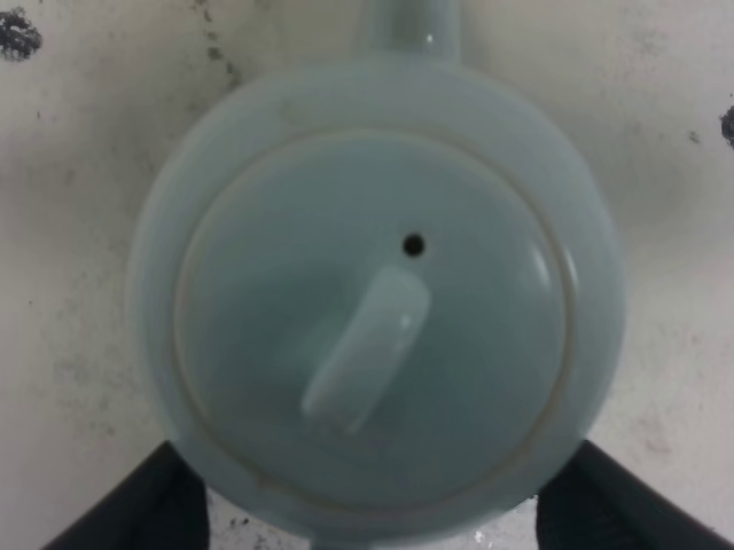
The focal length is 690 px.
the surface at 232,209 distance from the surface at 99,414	4 in
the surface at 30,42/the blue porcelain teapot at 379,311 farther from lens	The surface at 30,42
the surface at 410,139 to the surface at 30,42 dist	4 in
